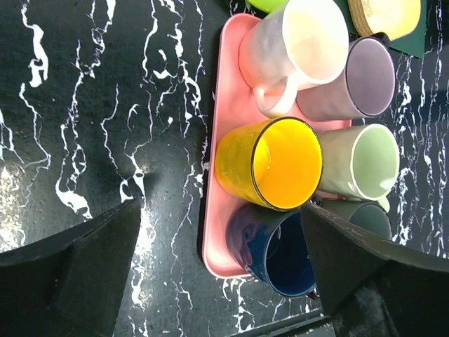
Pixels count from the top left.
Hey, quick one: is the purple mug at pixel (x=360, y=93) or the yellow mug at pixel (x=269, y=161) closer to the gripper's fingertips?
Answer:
yellow mug
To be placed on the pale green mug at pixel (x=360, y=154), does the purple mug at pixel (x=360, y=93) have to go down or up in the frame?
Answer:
down
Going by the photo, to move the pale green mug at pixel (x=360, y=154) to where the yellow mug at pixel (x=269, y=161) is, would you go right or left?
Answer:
left
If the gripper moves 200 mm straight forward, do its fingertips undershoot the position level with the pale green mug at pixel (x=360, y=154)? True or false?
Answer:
false
